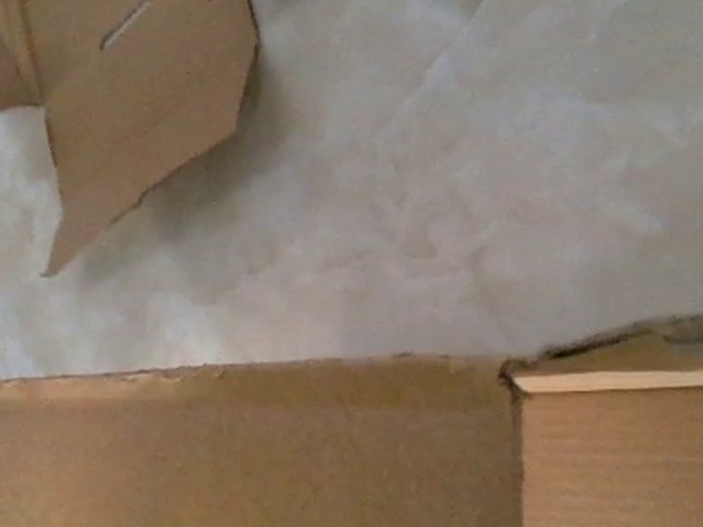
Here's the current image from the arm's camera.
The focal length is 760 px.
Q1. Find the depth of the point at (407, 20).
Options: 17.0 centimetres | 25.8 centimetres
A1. 25.8 centimetres

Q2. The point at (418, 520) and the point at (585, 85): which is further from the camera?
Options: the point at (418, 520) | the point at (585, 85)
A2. the point at (585, 85)

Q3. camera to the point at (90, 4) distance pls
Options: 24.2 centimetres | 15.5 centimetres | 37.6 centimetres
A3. 37.6 centimetres

